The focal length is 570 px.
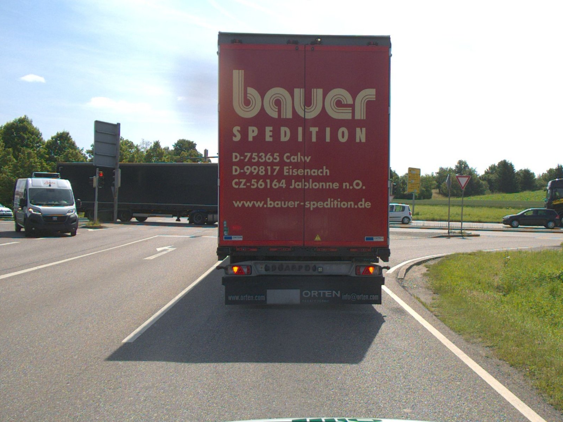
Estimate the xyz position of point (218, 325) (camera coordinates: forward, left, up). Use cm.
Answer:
(742, 81, -141)

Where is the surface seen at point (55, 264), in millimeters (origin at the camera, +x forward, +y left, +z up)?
(14221, 5534, -1250)

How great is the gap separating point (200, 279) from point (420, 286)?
4.52 metres

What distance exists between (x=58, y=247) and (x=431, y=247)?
13.7 meters

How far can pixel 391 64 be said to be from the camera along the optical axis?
8.35 m

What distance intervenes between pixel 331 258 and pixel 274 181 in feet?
8.54

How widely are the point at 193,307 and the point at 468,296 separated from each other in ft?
15.0

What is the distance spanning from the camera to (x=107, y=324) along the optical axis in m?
7.41

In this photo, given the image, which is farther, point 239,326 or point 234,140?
point 234,140

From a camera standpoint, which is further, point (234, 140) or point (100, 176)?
point (100, 176)

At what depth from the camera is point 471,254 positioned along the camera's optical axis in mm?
19189

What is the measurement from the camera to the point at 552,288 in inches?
464

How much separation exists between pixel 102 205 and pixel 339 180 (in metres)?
35.1

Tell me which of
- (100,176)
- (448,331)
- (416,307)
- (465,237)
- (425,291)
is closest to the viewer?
(448,331)

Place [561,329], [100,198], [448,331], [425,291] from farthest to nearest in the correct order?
[100,198] > [425,291] > [561,329] > [448,331]

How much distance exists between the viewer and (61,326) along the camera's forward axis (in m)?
7.23

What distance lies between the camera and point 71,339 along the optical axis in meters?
6.53

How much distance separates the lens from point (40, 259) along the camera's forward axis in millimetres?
15705

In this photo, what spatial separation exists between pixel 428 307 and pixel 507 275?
627 cm

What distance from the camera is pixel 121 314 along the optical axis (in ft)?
26.1

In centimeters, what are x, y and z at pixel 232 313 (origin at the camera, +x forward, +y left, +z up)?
(831, 71, -142)

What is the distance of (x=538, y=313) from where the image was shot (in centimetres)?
897

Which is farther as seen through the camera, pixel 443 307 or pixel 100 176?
pixel 100 176
